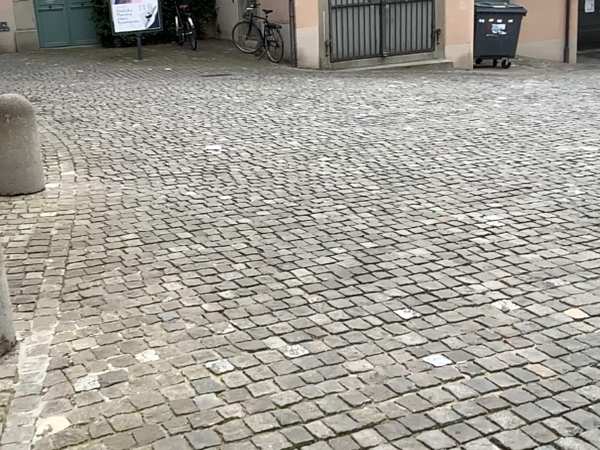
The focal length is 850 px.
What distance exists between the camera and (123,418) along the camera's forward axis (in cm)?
287

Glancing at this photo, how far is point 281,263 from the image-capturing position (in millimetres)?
4431

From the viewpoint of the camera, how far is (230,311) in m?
3.80

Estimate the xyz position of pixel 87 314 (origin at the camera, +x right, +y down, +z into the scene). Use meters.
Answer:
(-0.95, 0.40, 3.76)

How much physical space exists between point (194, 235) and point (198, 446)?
2.24 meters

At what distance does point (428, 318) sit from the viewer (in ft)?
12.4

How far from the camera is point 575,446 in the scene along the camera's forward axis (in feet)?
9.10

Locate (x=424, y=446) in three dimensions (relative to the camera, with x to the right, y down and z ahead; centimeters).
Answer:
(39, 69, 274)

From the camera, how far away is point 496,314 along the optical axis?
150 inches

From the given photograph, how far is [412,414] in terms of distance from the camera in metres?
2.93

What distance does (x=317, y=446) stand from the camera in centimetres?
272

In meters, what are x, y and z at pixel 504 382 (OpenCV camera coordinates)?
(0.74, 0.57, 3.18)

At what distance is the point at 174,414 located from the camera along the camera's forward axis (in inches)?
114
